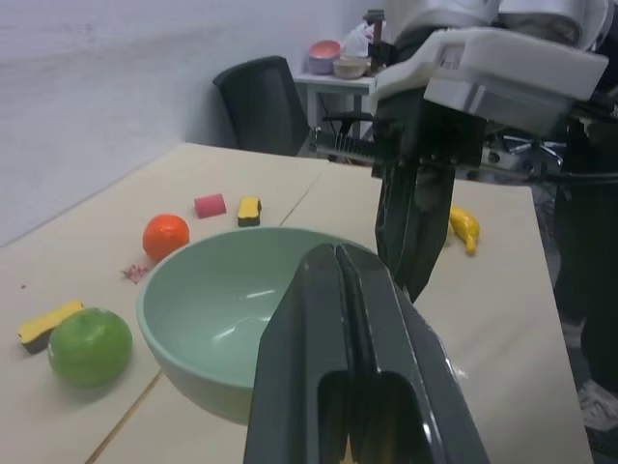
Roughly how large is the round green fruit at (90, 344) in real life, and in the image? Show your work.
Real size ≈ 7.0 cm
Endpoints: (90, 308), (90, 387)
Size in pixels = 387 − 308 = 79 px
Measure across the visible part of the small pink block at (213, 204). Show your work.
Real size ≈ 5.0 cm
Endpoints: (195, 209), (224, 202)
Size in pixels = √((224 − 195)² + (209 − 202)²) = 30 px
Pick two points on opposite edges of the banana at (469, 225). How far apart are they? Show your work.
Real size ≈ 3.6 cm
Endpoints: (456, 234), (477, 221)
Size in pixels = √((477 − 456)² + (234 − 221)²) = 25 px
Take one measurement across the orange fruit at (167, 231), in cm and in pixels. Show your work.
Real size ≈ 6.5 cm
Endpoints: (142, 248), (184, 221)
Size in pixels = √((184 − 142)² + (248 − 221)²) = 50 px
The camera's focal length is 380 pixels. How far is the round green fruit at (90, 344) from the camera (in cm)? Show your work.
Distance from the camera = focal length × real size / size in pixels = 380 × 7.0 / 79 = 33.7 cm
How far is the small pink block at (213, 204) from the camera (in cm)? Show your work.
Distance from the camera = focal length × real size / size in pixels = 380 × 5.0 / 30 = 63.3 cm
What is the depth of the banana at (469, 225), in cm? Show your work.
Distance from the camera = focal length × real size / size in pixels = 380 × 3.6 / 25 = 54.7 cm
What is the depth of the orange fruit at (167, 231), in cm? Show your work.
Distance from the camera = focal length × real size / size in pixels = 380 × 6.5 / 50 = 49.4 cm
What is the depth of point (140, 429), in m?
0.321
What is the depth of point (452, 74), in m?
0.130
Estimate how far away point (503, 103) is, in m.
0.124
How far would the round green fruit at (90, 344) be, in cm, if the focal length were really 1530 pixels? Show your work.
Distance from the camera = focal length × real size / size in pixels = 1530 × 7.0 / 79 = 135.6 cm
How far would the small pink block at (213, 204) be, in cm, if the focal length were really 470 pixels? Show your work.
Distance from the camera = focal length × real size / size in pixels = 470 × 5.0 / 30 = 78.3 cm
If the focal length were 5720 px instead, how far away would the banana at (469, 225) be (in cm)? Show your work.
Distance from the camera = focal length × real size / size in pixels = 5720 × 3.6 / 25 = 823.7 cm
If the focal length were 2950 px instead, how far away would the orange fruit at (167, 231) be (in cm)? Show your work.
Distance from the camera = focal length × real size / size in pixels = 2950 × 6.5 / 50 = 383.5 cm
